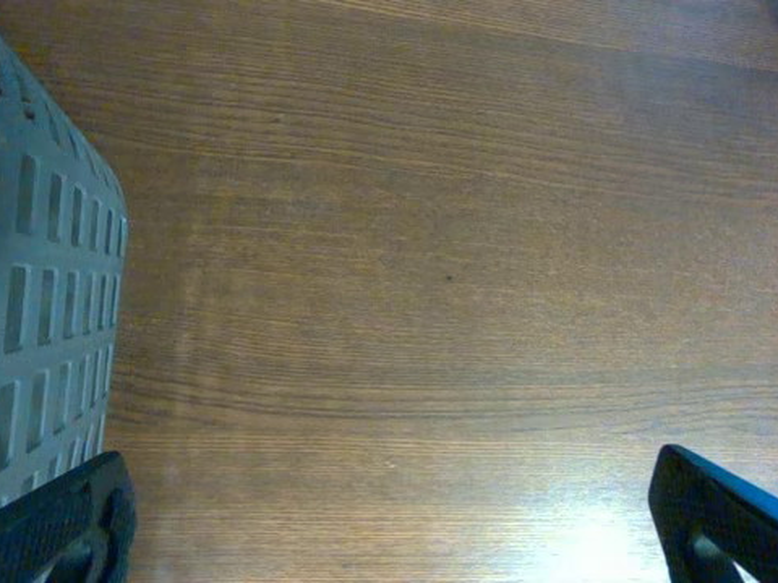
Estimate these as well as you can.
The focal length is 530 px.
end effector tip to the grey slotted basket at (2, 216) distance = 5.4 inches
